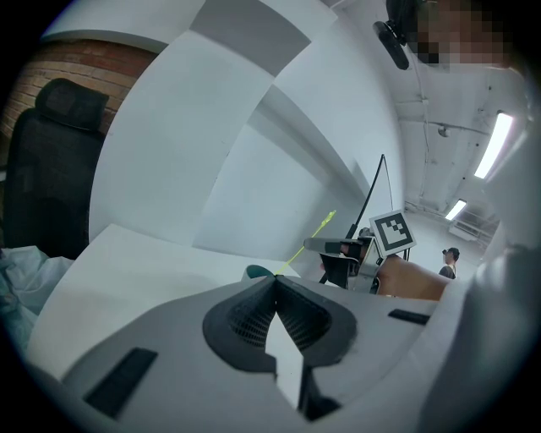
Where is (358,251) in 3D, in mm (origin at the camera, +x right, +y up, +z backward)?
(144, -61, -184)

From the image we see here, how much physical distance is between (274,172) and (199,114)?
0.46m

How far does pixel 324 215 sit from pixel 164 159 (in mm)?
1084

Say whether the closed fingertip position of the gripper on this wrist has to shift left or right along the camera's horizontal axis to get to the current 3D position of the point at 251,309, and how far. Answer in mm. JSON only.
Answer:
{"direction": "left", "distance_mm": 21}

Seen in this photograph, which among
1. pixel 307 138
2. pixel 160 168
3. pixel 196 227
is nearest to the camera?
pixel 160 168

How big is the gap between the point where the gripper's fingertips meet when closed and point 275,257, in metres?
0.85

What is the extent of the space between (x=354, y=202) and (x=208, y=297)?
1535 millimetres

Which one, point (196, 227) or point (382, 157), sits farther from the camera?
point (382, 157)

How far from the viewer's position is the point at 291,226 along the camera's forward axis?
89.2 cm

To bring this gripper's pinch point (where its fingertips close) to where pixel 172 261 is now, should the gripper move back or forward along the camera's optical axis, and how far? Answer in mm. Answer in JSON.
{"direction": "forward", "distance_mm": 197}

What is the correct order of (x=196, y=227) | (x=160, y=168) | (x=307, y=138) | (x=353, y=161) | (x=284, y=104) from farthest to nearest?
(x=353, y=161) > (x=307, y=138) > (x=284, y=104) > (x=196, y=227) > (x=160, y=168)

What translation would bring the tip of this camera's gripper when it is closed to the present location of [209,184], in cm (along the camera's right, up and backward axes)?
(-21.4, 15.3, -27.9)

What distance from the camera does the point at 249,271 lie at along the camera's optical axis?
292mm

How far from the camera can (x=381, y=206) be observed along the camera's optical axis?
0.99m

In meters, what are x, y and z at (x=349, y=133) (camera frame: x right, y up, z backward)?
(0.511, 0.540, -0.681)

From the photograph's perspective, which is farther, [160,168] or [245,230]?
[245,230]

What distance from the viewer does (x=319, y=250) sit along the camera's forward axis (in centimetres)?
22.3

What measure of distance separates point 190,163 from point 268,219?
1.733 feet

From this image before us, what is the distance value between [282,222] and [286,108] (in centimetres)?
65.7

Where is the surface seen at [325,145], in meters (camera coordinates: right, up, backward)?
(0.314, 0.409, -0.669)

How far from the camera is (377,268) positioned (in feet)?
0.48

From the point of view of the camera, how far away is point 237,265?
1.542 feet

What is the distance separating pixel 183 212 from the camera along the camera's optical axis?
0.37 meters

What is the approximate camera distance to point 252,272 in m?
0.30

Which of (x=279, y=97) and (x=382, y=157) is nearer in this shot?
(x=279, y=97)

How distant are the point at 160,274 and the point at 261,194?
572 millimetres

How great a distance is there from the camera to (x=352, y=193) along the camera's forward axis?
1.17 meters
